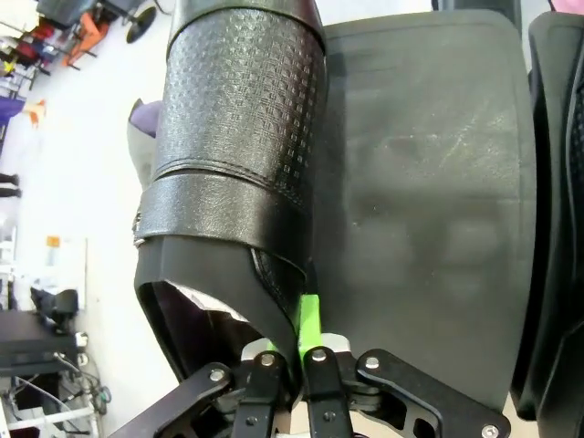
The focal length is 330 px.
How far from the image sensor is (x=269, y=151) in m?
0.112

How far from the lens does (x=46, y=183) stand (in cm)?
237.5

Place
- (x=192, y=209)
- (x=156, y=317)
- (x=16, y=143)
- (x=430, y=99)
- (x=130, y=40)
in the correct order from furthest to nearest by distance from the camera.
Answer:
(x=16, y=143), (x=130, y=40), (x=430, y=99), (x=156, y=317), (x=192, y=209)

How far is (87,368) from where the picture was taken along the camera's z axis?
189.9cm

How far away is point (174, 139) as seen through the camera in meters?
0.109

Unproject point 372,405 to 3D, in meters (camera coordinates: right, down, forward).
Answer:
(0.025, 0.057, 0.092)

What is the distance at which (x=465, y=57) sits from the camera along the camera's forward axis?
148mm

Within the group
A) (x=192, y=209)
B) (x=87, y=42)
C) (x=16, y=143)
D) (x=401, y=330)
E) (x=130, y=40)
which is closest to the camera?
(x=192, y=209)

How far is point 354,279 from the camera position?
19.7cm

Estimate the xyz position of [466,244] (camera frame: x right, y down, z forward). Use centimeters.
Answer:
(9.5, 1.1, 16.5)

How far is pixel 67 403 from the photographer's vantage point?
1.995 meters

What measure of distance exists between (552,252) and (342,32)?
17.6 cm

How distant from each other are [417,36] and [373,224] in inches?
4.41

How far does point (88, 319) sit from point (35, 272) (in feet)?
2.647

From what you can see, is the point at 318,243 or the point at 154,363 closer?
the point at 318,243

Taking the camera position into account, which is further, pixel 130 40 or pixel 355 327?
pixel 130 40

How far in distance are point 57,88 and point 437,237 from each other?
3.726 metres

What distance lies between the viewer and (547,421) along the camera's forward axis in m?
0.112

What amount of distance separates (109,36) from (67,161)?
3.747 feet

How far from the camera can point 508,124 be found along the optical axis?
14.5cm

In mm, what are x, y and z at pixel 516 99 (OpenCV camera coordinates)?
(119, -66, 140)

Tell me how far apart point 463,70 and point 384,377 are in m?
0.157

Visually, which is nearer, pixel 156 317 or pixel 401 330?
pixel 156 317
